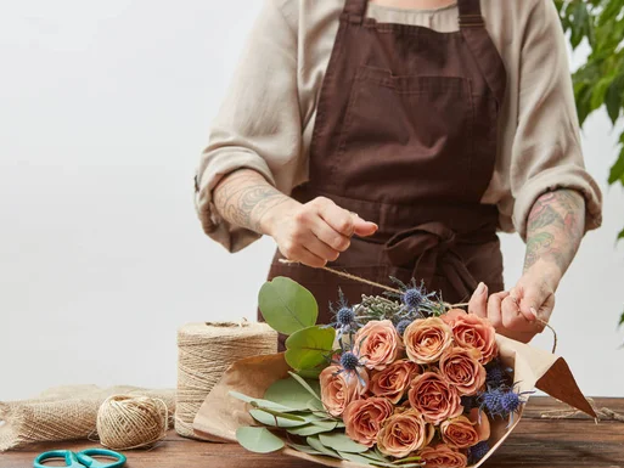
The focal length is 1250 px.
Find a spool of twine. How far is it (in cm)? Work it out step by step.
Position in the image: (213, 360)
Edges: (175, 429), (248, 322)
Size in the image = √((248 - 175)² + (429 - 322)²) = 130 px
Physical size ≈ 14.5 cm
Depth = focal length × physical size / size in the image = 1250 × 14.5 / 130 = 139.4 cm
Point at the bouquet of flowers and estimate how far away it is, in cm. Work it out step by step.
Position in the image: (380, 383)
Edges: (208, 398), (573, 383)
Size in the image = √((573 - 208)² + (398 - 383)²) = 365 px
Physical size ≈ 37.6 cm
Depth = focal length × physical size / size in the image = 1250 × 37.6 / 365 = 128.8 cm
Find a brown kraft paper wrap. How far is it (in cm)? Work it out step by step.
Position in the image: (277, 368)
Edges: (197, 416), (580, 394)
Size in the image = √((580 - 197)² + (416 - 394)²) = 384 px
Physical size ≈ 40.0 cm
Depth = focal length × physical size / size in the image = 1250 × 40.0 / 384 = 130.2 cm
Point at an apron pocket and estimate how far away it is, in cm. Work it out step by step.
Position in the image: (406, 135)
Edges: (337, 151), (473, 119)
Size in the image = √((473 - 337)² + (151 - 119)²) = 140 px
Physical size ≈ 19.4 cm
Depth = focal length × physical size / size in the image = 1250 × 19.4 / 140 = 173.2 cm
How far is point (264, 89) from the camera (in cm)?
173.2
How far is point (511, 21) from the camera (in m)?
1.78
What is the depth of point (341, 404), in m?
1.27
